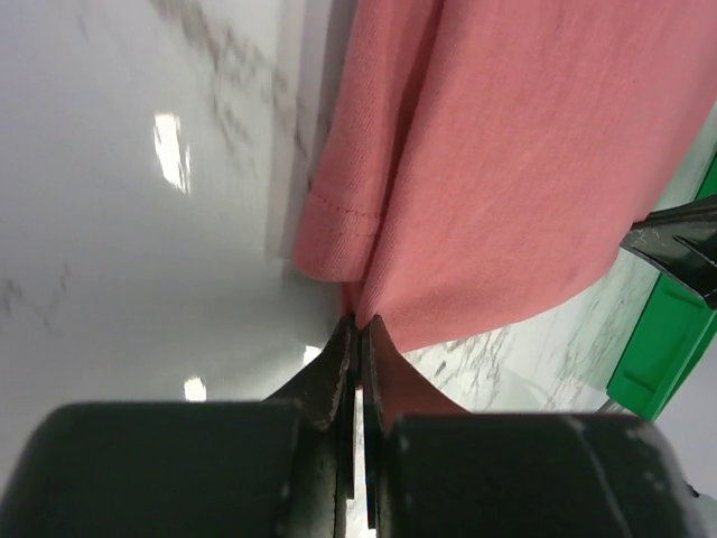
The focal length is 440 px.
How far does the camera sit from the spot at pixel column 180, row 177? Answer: about 0.10 m
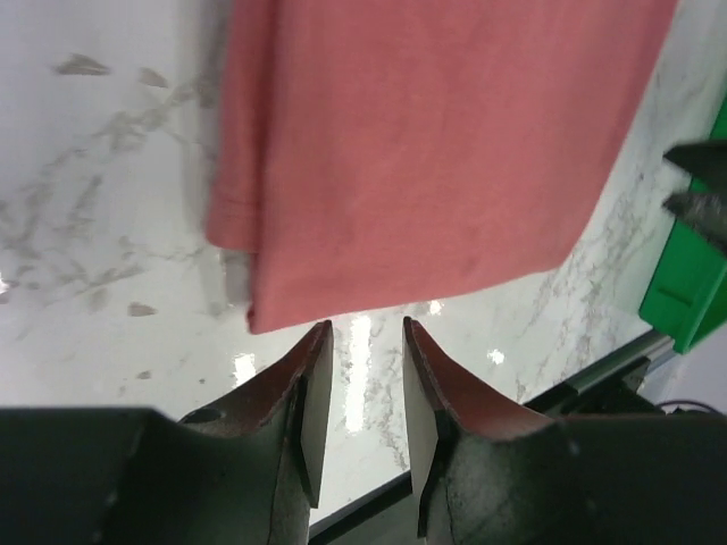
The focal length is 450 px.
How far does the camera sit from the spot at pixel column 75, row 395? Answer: about 0.18 m
